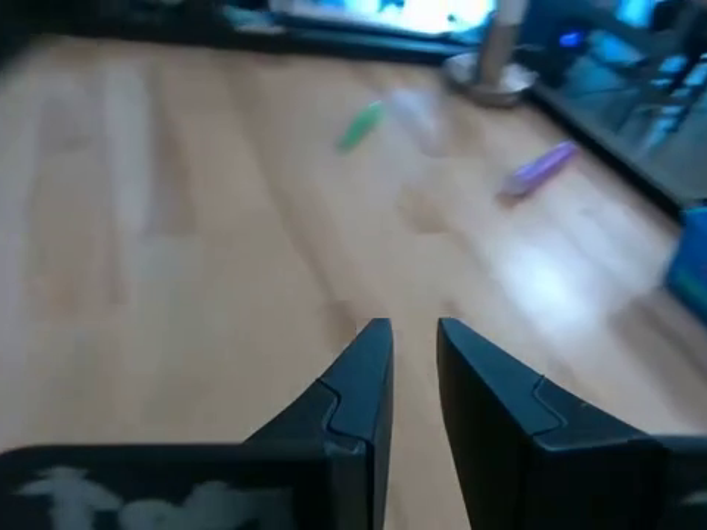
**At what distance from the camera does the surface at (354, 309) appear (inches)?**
10.5 inches.

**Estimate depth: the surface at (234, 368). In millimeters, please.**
225 millimeters.

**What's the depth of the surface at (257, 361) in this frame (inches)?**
9.1 inches.

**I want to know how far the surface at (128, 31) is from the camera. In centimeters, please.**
45.0 centimeters.

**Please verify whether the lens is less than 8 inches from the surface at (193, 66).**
No.

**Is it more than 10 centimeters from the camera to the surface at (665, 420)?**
Yes.

